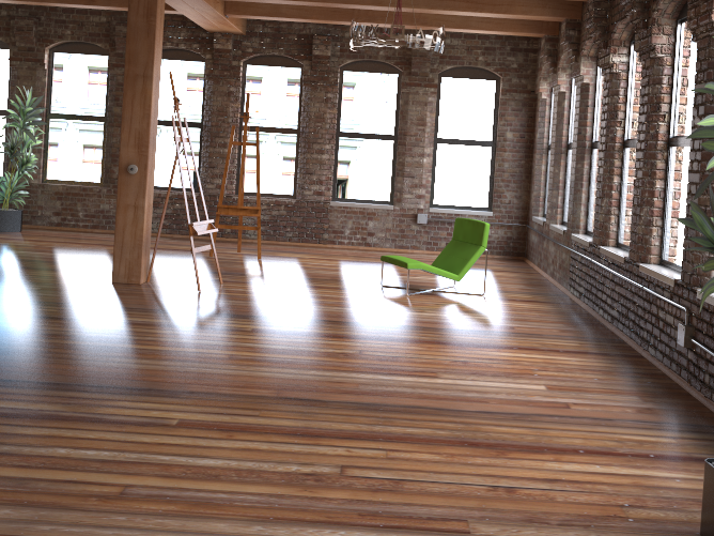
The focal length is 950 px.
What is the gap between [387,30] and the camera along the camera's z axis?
7400 millimetres

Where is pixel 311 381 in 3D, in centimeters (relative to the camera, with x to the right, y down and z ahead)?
(-28, 70, 605)

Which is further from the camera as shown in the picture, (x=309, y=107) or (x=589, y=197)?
(x=309, y=107)

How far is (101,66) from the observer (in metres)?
14.3

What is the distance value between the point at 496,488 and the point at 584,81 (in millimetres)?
7124

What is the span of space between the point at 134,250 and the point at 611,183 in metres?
4.75

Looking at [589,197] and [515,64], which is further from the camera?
[515,64]

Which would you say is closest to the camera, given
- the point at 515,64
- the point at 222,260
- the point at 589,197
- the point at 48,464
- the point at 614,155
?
the point at 48,464

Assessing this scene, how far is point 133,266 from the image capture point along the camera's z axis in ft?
31.2

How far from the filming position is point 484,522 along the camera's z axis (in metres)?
3.92

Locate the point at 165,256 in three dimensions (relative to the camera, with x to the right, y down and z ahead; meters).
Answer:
(-2.39, -0.16, 11.95)

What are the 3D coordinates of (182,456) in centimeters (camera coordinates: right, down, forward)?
(-80, 86, 451)

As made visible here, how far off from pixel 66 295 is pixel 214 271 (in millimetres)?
2435

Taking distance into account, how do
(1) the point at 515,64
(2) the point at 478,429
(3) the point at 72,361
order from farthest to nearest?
(1) the point at 515,64
(3) the point at 72,361
(2) the point at 478,429

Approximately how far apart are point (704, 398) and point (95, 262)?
283 inches

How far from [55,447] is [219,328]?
3.05 m

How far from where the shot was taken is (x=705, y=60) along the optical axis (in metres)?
6.27

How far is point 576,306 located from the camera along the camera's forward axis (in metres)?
9.86

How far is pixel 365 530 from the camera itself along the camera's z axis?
377cm

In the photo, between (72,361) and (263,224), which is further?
(263,224)

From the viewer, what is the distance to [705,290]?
358 centimetres

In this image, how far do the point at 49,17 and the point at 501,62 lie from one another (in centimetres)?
679

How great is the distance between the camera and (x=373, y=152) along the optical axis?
14.2 m
